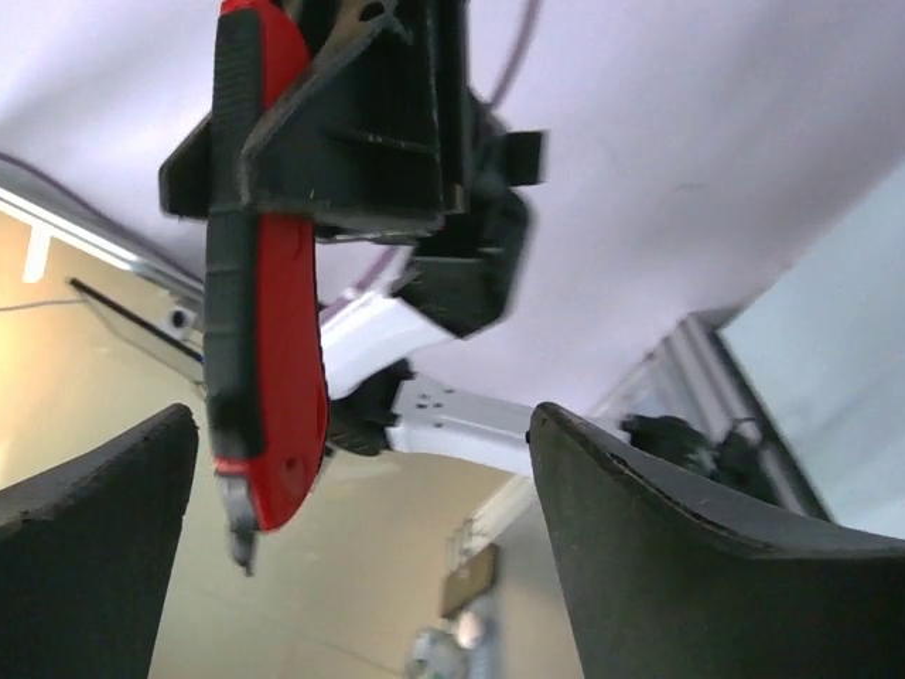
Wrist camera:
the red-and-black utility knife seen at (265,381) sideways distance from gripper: 2.3 cm left
